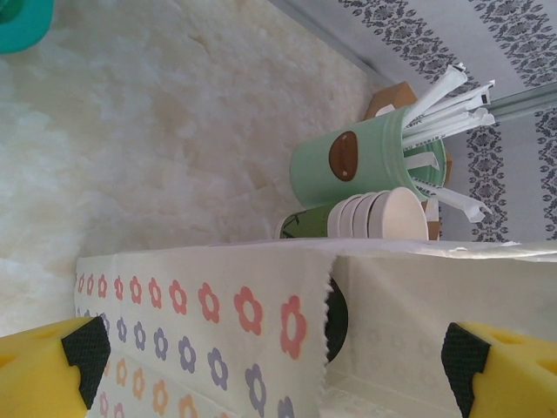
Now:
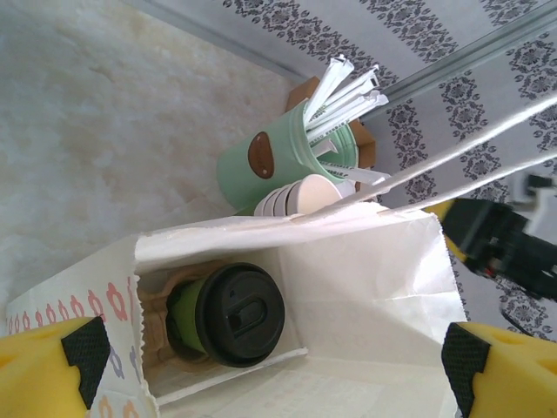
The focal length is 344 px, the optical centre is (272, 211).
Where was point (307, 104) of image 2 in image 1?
[408, 110]
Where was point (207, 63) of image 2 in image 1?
[300, 49]
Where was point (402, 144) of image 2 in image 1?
[477, 169]
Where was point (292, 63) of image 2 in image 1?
[381, 63]
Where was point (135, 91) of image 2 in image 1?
[227, 66]
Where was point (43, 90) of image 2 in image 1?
[144, 50]
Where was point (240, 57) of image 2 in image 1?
[332, 49]
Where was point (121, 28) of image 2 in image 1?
[225, 0]
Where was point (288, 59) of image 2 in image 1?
[378, 59]
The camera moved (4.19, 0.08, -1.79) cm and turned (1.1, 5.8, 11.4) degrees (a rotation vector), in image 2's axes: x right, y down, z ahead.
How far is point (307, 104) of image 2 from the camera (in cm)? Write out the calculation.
Same point in image 1: (408, 110)
Lens distortion: small
With the camera's turn undone = (408, 110) rotated by (-1.1, -5.8, -11.4) degrees = (348, 100)
Disparity in x = 348 - 307 = 41 px
Pixels from centre = 348 - 272 = 76 px
Depth = (focal length * move right - pixels from centre * move ahead) / disparity = (344 * 4.19 - 76 * (-1.79)) / 41 = (1441.36 - (-136.04)) / 41 = 1577.4 / 41 = 38.5 cm
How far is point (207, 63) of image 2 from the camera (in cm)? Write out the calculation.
Same point in image 1: (300, 49)
Lens distortion: small
With the camera's turn undone = (300, 49) rotated by (-1.1, -5.8, -11.4) degrees = (234, 58)
Disparity in x = 234 - 207 = 27 px
Pixels from centre = 234 - 272 = -38 px
Depth = (focal length * move right - pixels from centre * move ahead) / disparity = (344 * 4.19 - (-38) * (-1.79)) / 27 = (1441.36 - 68.02) / 27 = 1373.34 / 27 = 50.9 cm
